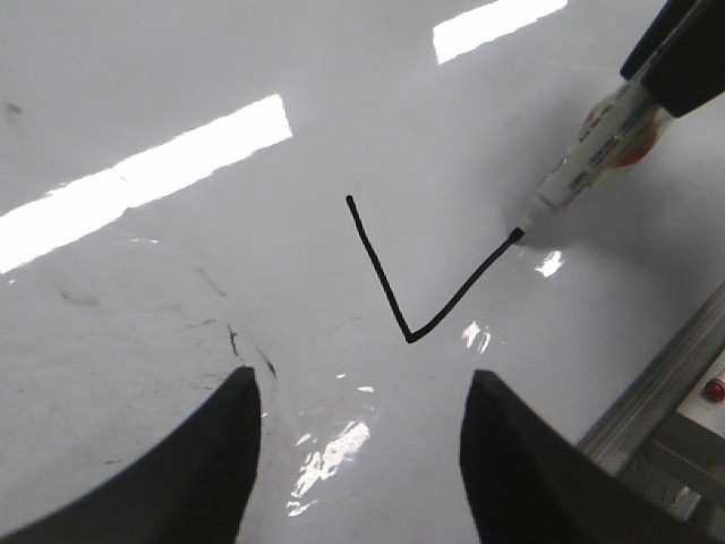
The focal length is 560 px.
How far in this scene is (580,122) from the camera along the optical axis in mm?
300

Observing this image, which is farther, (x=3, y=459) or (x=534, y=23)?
(x=534, y=23)

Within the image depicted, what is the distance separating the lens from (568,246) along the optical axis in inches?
10.41

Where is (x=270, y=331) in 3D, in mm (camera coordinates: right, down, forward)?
(-32, 29, 195)

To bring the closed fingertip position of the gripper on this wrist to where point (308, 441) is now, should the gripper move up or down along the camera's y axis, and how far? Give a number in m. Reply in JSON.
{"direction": "down", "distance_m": 0.031}

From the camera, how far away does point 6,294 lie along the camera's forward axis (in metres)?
0.169

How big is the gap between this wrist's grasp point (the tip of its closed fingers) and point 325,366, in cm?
8.4

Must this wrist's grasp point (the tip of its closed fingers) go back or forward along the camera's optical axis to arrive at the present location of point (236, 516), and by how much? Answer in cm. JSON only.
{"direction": "back", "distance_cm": 1.9}

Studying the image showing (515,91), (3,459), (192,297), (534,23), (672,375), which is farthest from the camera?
(534,23)

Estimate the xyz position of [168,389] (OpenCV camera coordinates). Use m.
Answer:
(-0.061, 0.044, 0.175)

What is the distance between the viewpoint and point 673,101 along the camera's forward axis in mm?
218

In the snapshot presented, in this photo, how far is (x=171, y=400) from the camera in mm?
175

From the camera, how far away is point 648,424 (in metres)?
0.236

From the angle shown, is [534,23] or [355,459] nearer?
[355,459]

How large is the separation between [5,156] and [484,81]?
210 mm

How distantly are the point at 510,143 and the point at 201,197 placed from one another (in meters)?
0.153

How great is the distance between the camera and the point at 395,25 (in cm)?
27.1

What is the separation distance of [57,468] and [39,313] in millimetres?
45

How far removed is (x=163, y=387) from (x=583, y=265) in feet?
0.627

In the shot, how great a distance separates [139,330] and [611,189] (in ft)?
0.774

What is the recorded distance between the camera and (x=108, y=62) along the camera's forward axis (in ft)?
0.679

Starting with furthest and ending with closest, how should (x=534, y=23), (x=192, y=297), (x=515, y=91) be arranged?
1. (x=534, y=23)
2. (x=515, y=91)
3. (x=192, y=297)

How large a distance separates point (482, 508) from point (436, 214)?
0.154 meters

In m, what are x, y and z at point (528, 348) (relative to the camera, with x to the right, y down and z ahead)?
(0.069, 0.041, 0.235)

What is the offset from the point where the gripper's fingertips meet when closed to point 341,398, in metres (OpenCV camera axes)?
(-0.007, 0.019, 0.080)

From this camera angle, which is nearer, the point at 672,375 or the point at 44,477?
the point at 44,477

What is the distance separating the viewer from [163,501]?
6.8 centimetres
